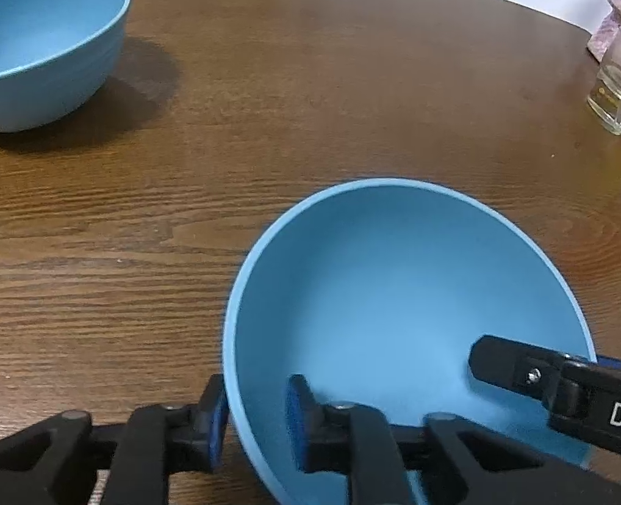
**How far from the surface at (502,234) is the surface at (442,237)? In inches, please.**
1.1

**How far from the surface at (113,202) is the surface at (581,56)? In inches, please.**
26.4

**How far from the surface at (498,113) is the surface at (606,34)? In inches, please.**
16.0

**From the camera, how far is the surface at (113,202)? In inches, please.**
9.6

**Compute the depth of the surface at (86,104) in camera coordinates. In inches, please.**
11.2

**Under 20 inches from the camera, the surface at (502,234)?**
yes

